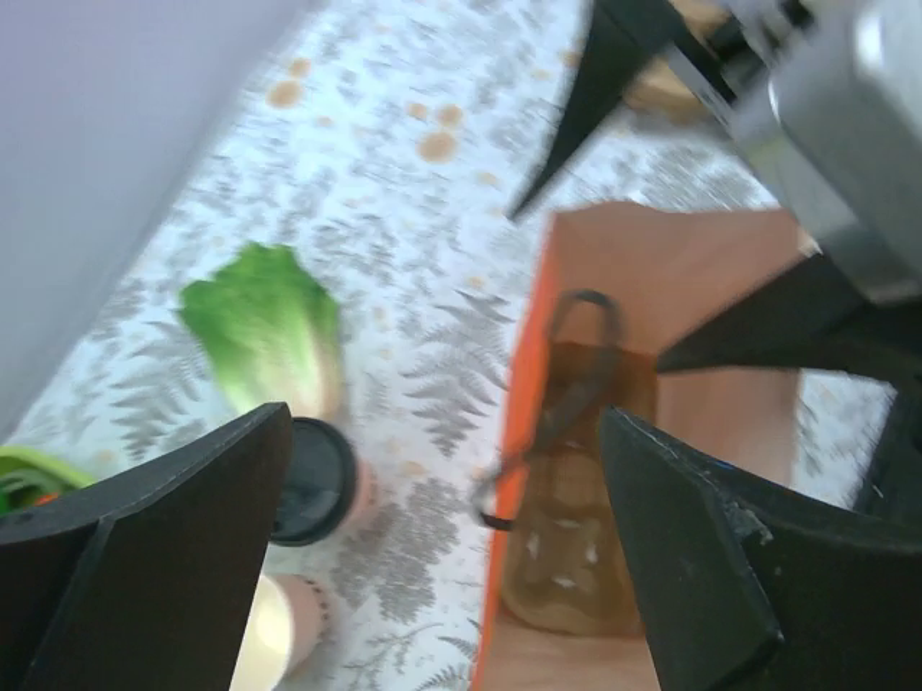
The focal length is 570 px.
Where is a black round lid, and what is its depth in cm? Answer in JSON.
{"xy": [319, 488], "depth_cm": 38.2}
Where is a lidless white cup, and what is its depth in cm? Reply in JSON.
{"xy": [290, 612], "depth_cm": 37.1}
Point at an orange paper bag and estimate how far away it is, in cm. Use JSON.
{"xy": [562, 618], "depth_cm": 40.8}
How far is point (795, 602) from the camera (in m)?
0.066
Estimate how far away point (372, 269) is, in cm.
56.1
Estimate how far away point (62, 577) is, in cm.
6.4
